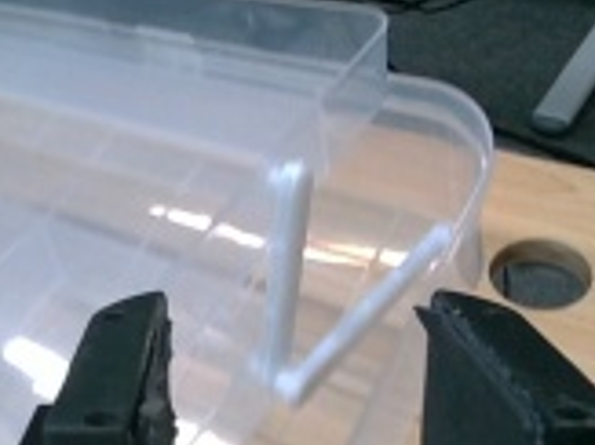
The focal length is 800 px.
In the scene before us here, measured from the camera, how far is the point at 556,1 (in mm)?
1788

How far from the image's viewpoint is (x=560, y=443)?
0.233 ft

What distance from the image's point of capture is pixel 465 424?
8.8 cm

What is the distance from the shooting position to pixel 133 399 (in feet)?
0.248

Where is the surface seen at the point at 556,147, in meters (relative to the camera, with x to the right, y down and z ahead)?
(0.453, -0.127, 1.459)

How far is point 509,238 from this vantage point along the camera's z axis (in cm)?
43.6

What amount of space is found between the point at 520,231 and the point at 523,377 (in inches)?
14.65

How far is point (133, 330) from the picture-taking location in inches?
3.60

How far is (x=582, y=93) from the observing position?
151.1 centimetres

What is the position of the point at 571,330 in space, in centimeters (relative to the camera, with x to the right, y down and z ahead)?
(13.0, 5.2, 38.7)

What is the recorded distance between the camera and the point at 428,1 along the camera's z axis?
186.2 centimetres

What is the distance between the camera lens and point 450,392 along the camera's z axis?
93 millimetres

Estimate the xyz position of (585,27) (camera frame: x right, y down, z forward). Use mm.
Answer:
(580, -390, 1705)
